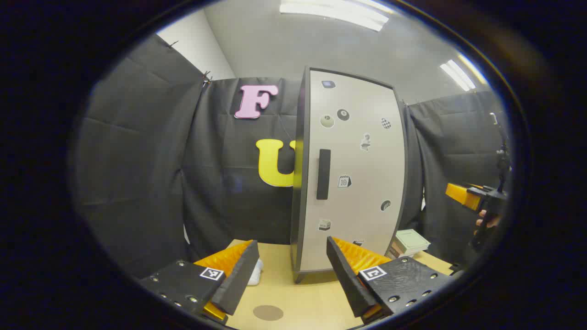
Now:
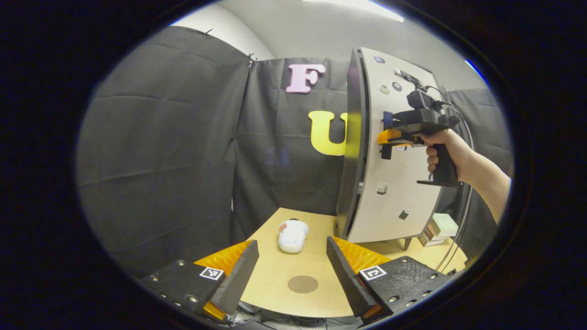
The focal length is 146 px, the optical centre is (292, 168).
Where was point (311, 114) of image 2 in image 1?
[258, 143]
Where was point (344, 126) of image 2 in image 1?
[293, 155]
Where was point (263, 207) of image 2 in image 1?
[217, 238]
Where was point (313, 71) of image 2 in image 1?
[265, 93]
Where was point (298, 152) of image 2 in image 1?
[245, 185]
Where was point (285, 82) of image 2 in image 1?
[234, 106]
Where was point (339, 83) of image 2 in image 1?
[290, 106]
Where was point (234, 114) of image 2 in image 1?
[181, 142]
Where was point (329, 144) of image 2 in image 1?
[277, 174]
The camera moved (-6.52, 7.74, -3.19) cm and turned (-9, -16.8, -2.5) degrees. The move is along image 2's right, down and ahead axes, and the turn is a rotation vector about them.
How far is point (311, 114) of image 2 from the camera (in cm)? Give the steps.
Match in image 1: (258, 143)
Lens distortion: too large to triangulate
Depth by eye ≈ 88.0 cm
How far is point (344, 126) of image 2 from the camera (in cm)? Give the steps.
Match in image 1: (293, 155)
Lens distortion: too large to triangulate
Depth by eye ≈ 83.9 cm
